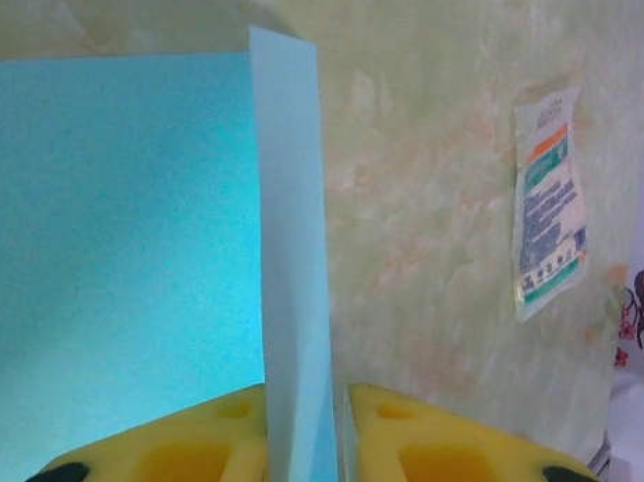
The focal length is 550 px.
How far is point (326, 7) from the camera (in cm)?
15.8
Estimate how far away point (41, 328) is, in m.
0.104
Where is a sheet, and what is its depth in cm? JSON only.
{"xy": [99, 248], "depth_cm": 11.0}
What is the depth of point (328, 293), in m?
0.175
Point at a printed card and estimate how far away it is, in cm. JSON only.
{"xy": [552, 199], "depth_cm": 31.9}
